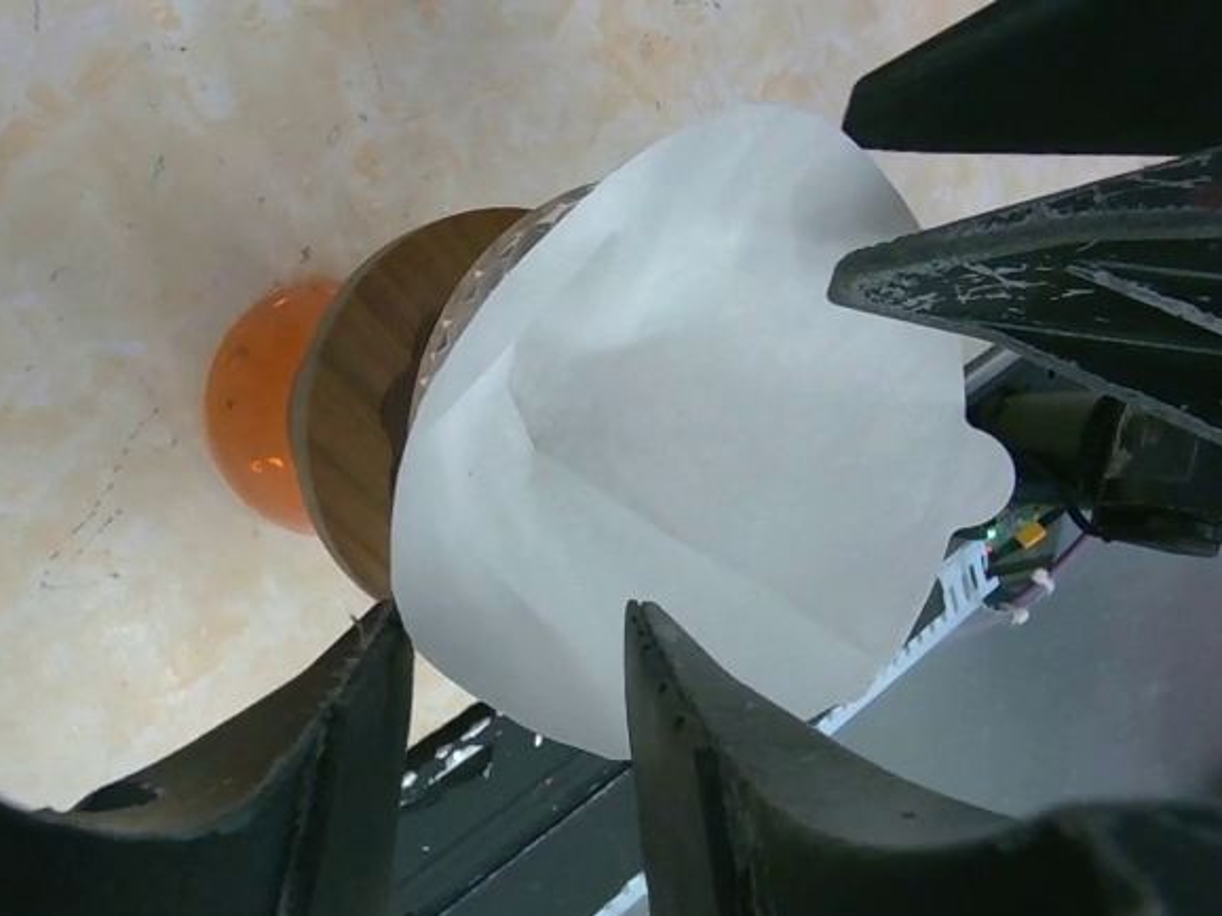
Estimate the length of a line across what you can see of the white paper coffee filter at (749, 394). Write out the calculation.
True size ≈ 10.7 cm
Edges: (515, 718), (895, 194)
Size in pixels = √((895 − 515)² + (718 − 194)²) = 647 px
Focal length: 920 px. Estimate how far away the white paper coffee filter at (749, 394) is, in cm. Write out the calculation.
Distance from the camera = focal length × true size / size in pixels = 920 × 10.7 / 647 = 15.2 cm
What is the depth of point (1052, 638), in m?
0.57
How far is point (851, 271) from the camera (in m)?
0.15
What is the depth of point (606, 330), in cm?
14.0
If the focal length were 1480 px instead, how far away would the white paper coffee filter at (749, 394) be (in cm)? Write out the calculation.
Distance from the camera = focal length × true size / size in pixels = 1480 × 10.7 / 647 = 24.5 cm
